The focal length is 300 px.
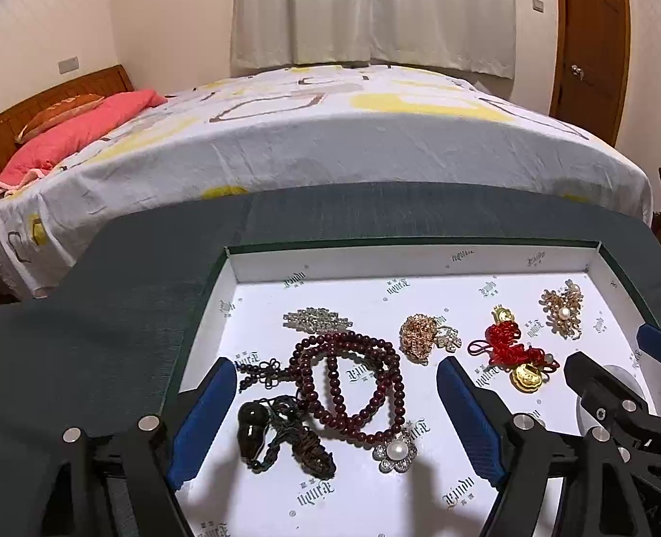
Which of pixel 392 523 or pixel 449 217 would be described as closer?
pixel 392 523

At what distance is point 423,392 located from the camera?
152mm

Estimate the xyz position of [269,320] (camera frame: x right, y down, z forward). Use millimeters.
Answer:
(-42, 35, 200)

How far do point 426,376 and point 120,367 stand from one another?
211 mm

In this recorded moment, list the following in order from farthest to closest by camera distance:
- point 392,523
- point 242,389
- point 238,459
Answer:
point 242,389
point 238,459
point 392,523

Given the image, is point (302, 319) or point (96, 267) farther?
point (96, 267)

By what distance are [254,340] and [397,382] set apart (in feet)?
0.311

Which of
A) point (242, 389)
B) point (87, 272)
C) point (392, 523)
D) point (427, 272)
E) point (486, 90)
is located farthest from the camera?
point (486, 90)

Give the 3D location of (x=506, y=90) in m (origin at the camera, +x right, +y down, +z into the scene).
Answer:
(1.101, -1.150, 1.412)

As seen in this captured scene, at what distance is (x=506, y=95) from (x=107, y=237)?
6.890ft

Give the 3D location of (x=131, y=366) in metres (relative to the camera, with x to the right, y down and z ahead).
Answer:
(-0.144, 0.069, 0.172)

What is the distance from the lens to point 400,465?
121 mm

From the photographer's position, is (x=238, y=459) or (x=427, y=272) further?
(x=427, y=272)

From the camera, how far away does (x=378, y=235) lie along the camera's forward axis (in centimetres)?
29.7

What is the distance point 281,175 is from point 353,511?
39.0 centimetres

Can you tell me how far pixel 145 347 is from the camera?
0.608ft

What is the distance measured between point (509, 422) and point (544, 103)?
2.268 metres

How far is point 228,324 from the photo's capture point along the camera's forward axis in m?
0.199

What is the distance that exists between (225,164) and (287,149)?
95 mm

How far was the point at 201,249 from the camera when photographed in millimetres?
288

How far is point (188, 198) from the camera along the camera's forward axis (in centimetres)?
41.7

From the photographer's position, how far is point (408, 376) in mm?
161

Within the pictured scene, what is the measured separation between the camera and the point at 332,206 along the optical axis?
0.342 meters
